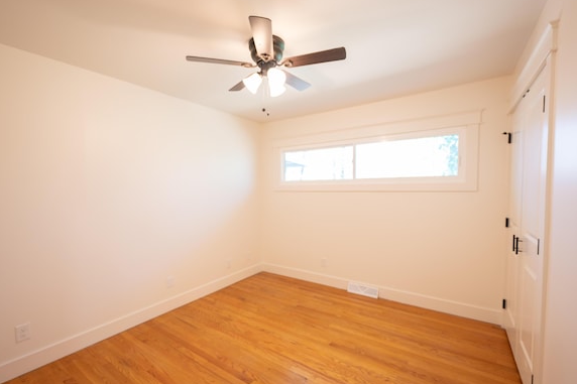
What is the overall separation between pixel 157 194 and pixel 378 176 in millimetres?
2694

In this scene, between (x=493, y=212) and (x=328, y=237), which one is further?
(x=328, y=237)

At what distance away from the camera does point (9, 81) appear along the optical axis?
1.83 meters

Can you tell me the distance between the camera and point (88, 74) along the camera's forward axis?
2243 millimetres

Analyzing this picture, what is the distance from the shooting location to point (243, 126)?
3.93 meters

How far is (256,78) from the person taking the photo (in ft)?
6.09

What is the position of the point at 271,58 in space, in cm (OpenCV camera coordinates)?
(-12, -89, 171)

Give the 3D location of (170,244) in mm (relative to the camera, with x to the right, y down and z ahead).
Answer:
(-1391, 622, 2877)

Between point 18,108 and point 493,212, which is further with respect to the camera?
point 493,212

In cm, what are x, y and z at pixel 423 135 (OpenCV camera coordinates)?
(155, -65, 299)

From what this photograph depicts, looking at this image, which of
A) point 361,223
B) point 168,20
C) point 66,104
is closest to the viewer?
point 168,20

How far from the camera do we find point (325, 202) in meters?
3.64

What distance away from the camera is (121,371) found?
183 cm

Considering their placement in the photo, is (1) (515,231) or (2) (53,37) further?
(1) (515,231)

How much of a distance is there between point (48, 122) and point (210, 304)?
2.40m

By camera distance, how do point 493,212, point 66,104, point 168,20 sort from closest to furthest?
point 168,20 → point 66,104 → point 493,212

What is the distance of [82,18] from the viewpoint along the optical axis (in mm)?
1591

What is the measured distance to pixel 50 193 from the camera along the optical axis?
2.00 metres

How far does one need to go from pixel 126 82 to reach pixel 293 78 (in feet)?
5.87

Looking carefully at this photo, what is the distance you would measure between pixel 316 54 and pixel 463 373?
2485mm

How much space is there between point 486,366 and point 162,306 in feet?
10.0

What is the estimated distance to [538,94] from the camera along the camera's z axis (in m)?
1.63

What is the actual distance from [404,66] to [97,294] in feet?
11.5
